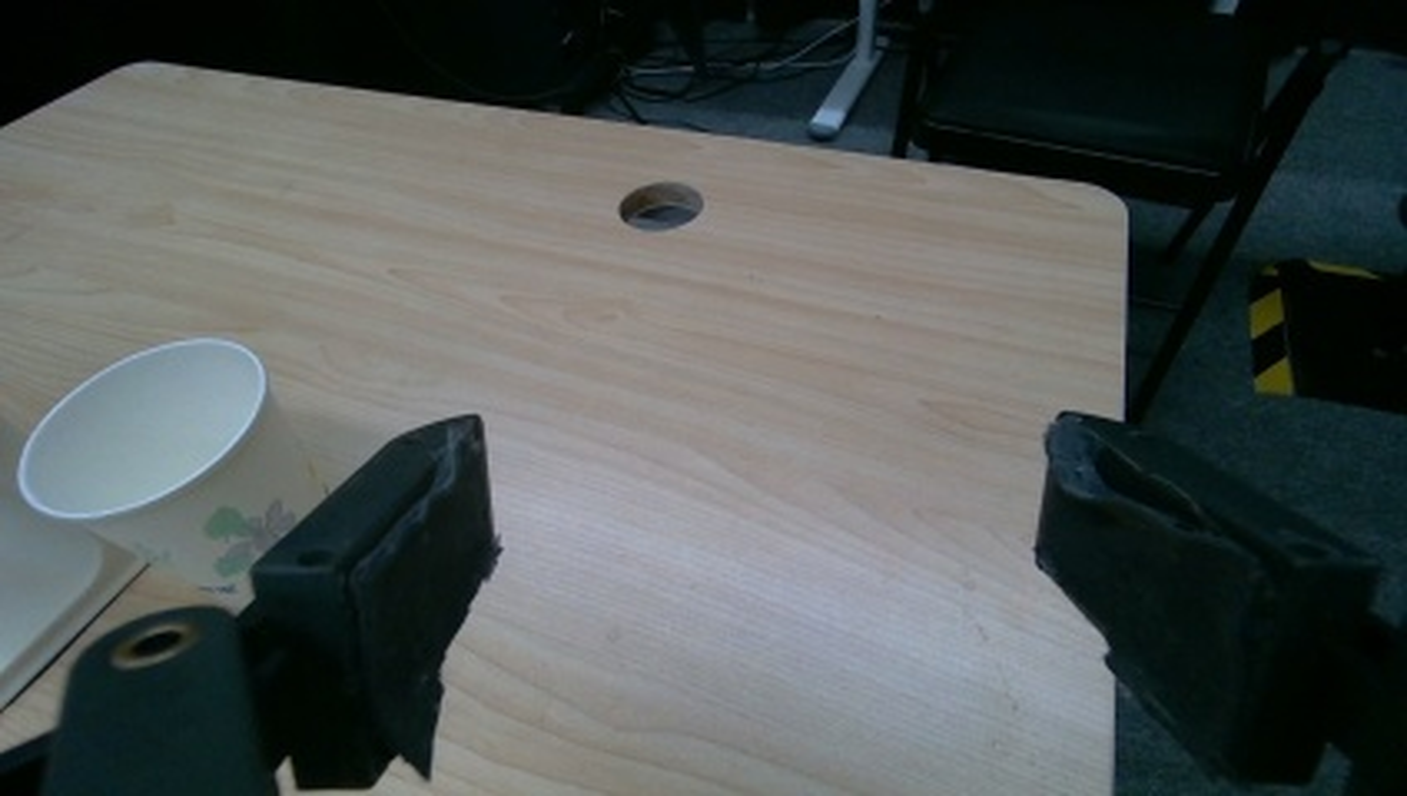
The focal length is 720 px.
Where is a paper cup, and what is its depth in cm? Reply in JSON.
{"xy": [164, 459], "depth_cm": 25.3}
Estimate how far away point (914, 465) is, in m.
0.29
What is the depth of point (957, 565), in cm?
26.0
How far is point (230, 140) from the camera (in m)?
0.52
